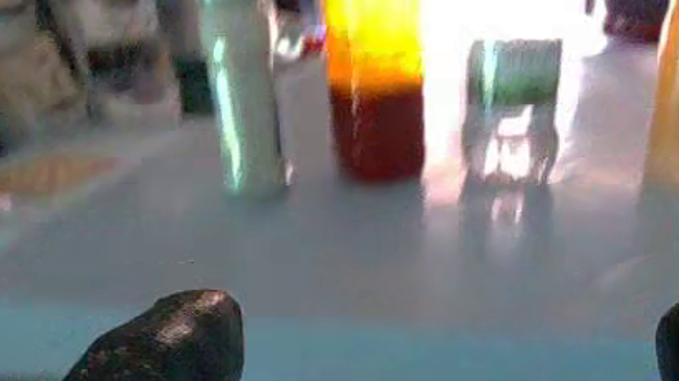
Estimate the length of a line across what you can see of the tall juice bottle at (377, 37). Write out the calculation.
Physical size ≈ 5.3 cm
Edges: (326, 39), (419, 36)
Size in pixels = √((419 - 326)² + (39 - 36)²) = 93 px
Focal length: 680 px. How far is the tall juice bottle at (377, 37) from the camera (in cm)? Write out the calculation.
Distance = focal length · physical size / size in pixels = 680 · 5.3 / 93 = 38.8 cm
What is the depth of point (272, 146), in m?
0.41
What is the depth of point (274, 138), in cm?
40.6
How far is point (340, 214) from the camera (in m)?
0.39
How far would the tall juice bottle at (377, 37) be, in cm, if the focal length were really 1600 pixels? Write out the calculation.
Distance = focal length · physical size / size in pixels = 1600 · 5.3 / 93 = 91.2 cm
